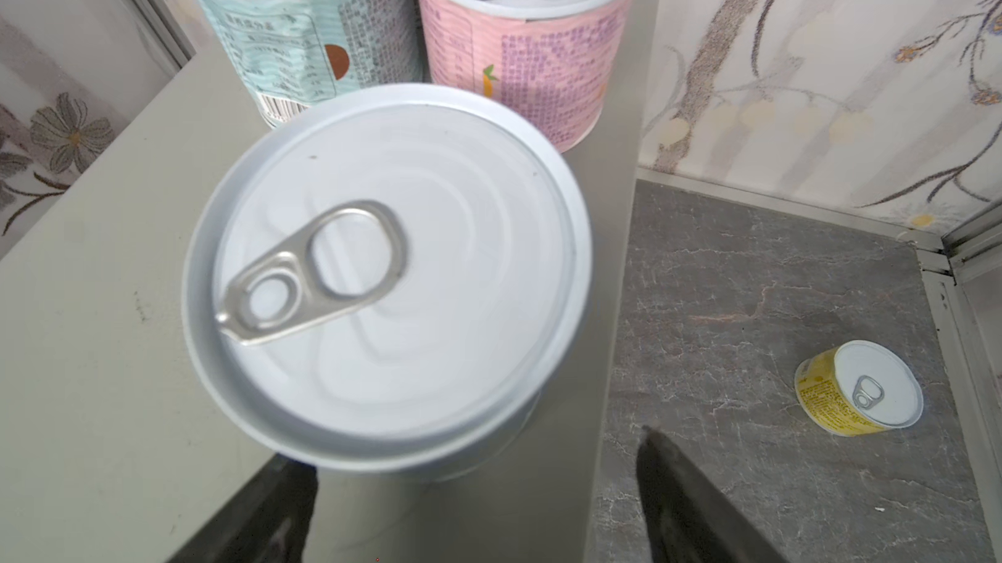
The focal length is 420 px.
What's the range from the camera to the teal can at 385,276, in cm? -> ~7.7 centimeters
Depth to the yellow can at 861,388, please. Report lengths in cm. -> ~39.7 centimeters
how wide would u say the teal can at 385,276 is
Report lengths in cm. -> ~7.5 centimeters
